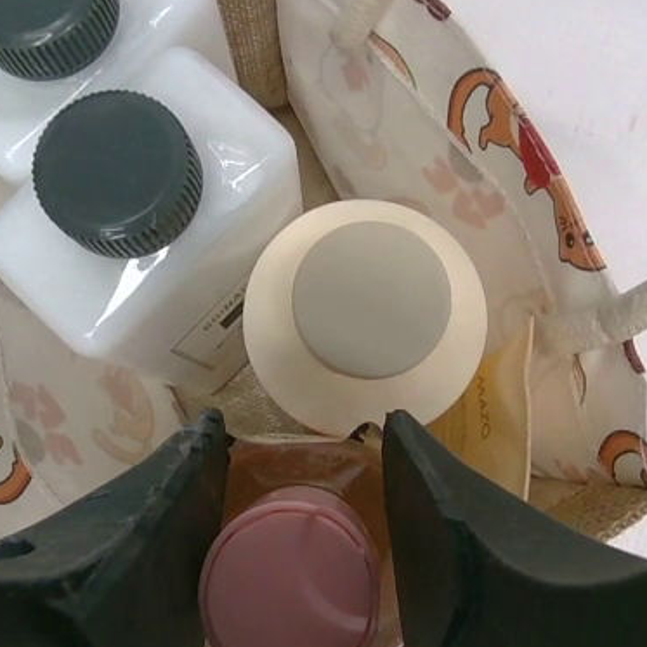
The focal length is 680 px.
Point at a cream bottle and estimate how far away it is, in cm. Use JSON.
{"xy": [366, 316], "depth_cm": 16.4}
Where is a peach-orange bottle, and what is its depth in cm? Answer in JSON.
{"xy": [292, 592], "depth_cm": 10.8}
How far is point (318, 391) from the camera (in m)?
0.177
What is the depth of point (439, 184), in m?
0.225
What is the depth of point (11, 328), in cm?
20.1
